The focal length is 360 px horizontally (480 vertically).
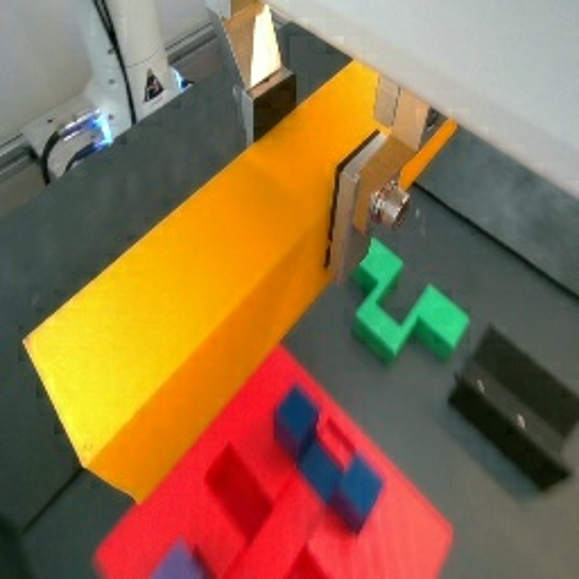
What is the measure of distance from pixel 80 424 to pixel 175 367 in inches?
1.07

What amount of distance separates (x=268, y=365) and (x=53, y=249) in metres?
0.247

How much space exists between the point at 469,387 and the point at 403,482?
12.3 centimetres

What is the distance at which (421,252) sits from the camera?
1.788 ft

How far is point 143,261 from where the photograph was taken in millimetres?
119

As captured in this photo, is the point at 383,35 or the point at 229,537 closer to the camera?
the point at 383,35

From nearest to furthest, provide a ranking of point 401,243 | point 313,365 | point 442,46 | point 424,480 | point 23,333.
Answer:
1. point 442,46
2. point 23,333
3. point 424,480
4. point 313,365
5. point 401,243

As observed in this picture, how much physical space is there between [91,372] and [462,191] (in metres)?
0.597

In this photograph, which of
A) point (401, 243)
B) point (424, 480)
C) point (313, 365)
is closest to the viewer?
point (424, 480)

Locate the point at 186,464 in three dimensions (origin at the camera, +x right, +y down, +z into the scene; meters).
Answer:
(-0.094, 0.127, 0.346)

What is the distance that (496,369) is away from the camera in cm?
44.0

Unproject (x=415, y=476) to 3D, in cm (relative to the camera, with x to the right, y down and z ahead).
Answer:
(14.9, 15.5, 39.5)

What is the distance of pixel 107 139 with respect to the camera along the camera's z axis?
55.7cm

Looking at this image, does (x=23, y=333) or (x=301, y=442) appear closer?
(x=301, y=442)

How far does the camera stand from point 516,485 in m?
0.391

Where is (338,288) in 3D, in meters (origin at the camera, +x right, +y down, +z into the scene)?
(0.080, -0.004, 0.513)

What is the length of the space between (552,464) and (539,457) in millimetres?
12

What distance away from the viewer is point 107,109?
54.5cm

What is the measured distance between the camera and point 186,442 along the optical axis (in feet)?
0.413

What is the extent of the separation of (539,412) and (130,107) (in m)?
0.637

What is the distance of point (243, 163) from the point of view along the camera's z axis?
0.140m

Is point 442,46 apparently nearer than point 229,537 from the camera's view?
Yes

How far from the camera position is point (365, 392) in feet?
1.446
